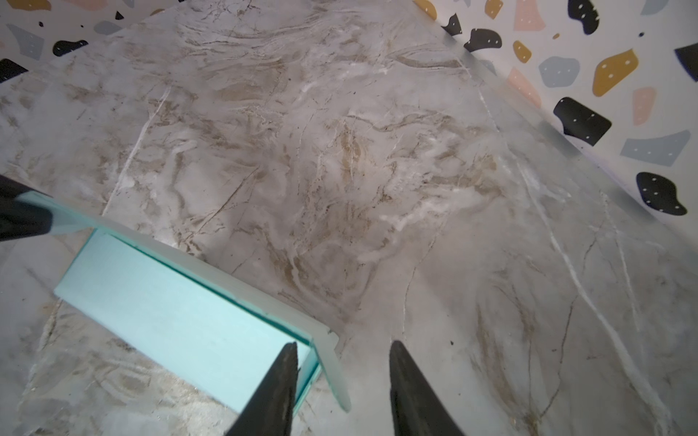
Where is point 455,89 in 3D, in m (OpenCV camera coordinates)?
(0.138, -0.145, 0.302)

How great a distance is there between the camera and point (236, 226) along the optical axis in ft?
0.839

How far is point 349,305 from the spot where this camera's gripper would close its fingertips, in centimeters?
13.4

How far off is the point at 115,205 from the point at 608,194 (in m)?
0.522

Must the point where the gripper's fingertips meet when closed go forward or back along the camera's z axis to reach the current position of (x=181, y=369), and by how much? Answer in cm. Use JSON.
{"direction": "forward", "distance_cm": 3.3}

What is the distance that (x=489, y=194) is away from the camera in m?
0.255

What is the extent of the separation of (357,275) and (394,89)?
218mm

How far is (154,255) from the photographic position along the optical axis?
5.37 inches

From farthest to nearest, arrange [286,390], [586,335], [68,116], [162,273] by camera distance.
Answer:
[68,116], [586,335], [162,273], [286,390]

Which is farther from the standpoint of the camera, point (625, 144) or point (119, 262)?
point (625, 144)

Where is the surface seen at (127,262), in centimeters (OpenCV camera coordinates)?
(-12.4, 2.6, 14.0)

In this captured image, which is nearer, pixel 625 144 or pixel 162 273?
pixel 162 273

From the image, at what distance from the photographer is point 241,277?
238mm

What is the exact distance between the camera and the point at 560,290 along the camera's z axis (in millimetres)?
221

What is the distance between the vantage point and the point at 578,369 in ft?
0.659

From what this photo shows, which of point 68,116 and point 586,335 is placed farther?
point 68,116

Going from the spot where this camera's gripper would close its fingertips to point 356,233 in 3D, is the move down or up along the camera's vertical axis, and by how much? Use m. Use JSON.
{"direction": "up", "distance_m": 0.033}

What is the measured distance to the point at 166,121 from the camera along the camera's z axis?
306 mm

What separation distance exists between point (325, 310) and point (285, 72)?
0.925ft

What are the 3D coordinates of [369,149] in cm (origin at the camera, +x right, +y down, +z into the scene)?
(3.0, -7.0, 27.9)

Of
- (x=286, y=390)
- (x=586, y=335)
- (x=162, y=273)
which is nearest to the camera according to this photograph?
(x=286, y=390)

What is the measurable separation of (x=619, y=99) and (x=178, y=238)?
0.460m

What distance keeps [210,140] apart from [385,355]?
0.946ft

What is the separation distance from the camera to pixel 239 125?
0.299 meters

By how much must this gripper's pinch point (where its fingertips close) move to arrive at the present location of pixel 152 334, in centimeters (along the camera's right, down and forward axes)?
(-10.1, 1.0, 3.8)

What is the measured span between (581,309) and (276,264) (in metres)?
0.277

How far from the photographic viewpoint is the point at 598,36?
23.2cm
